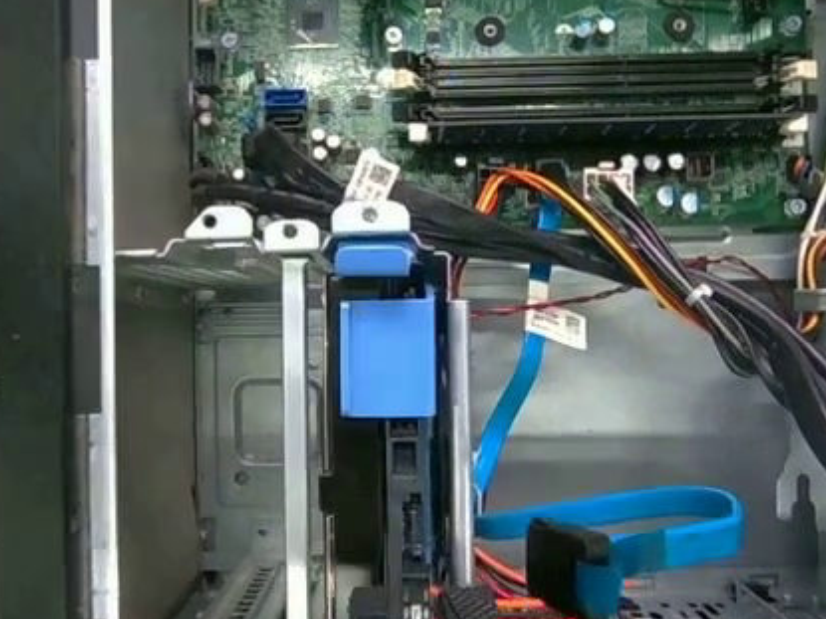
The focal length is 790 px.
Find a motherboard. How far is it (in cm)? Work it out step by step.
Position in the image: (438, 0)
Edge pixels: (196, 31), (809, 31)
Span in the image = 809 - 196 = 613 px
Real span ≈ 24.7 cm
Distance = focal length × real span / span in the image = 790 × 24.7 / 613 = 31.8 cm
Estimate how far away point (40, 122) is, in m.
0.165
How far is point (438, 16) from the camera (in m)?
0.321
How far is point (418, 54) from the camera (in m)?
0.306
